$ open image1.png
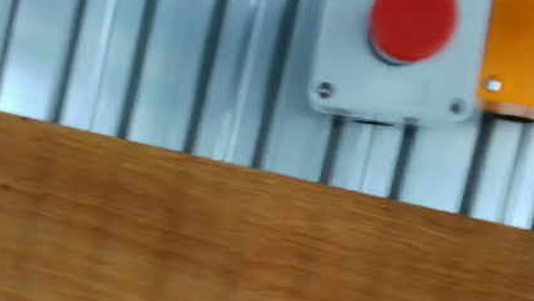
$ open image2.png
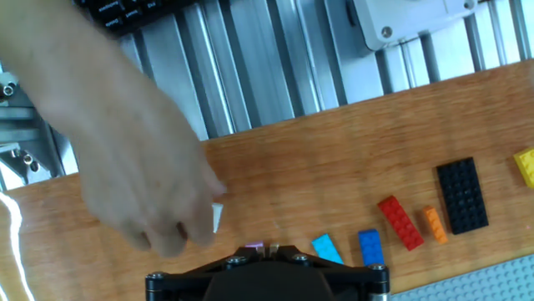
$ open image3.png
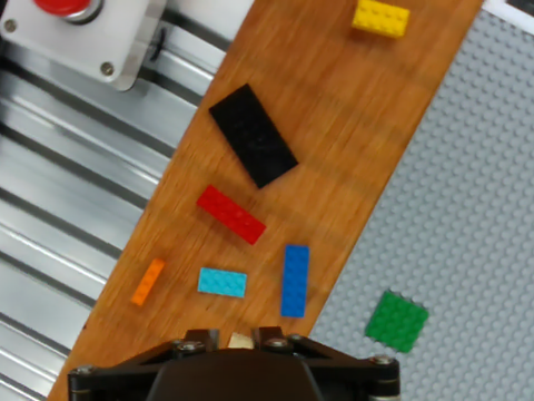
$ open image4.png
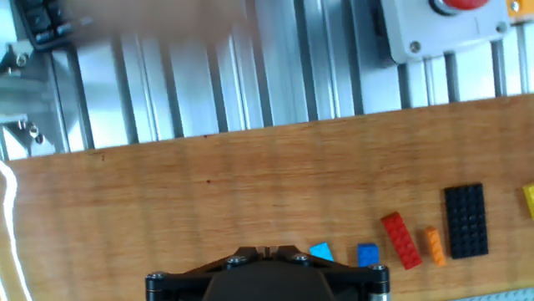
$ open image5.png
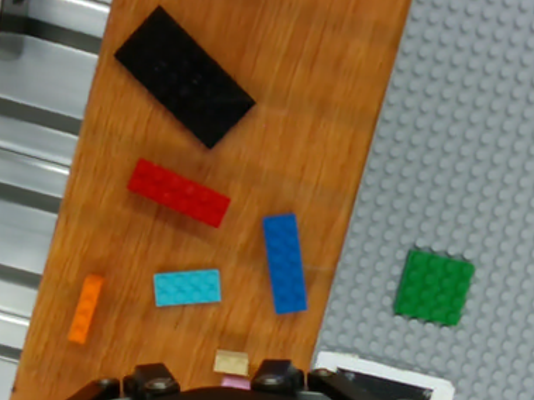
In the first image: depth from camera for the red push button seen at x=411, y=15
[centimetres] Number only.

22.8

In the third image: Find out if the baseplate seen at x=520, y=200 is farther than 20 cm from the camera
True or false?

true

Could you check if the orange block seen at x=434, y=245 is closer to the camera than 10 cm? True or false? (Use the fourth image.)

false

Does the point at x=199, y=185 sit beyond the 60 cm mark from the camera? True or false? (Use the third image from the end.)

false

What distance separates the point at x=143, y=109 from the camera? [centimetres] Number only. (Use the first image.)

33.3

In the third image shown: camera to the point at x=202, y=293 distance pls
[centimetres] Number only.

34.4

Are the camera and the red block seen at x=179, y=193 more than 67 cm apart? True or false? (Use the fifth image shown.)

false

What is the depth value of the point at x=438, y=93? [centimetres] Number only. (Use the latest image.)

31.1

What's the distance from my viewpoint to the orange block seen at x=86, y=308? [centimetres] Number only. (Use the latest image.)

30.3

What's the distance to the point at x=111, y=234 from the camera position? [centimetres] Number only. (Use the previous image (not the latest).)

34.7

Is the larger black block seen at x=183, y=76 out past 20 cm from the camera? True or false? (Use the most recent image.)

true

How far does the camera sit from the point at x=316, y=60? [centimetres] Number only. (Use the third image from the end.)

33.4

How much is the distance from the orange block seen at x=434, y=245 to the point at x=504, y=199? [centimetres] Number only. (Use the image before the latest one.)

7.5

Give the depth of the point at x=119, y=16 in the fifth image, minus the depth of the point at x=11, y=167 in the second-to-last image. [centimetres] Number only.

-4.7

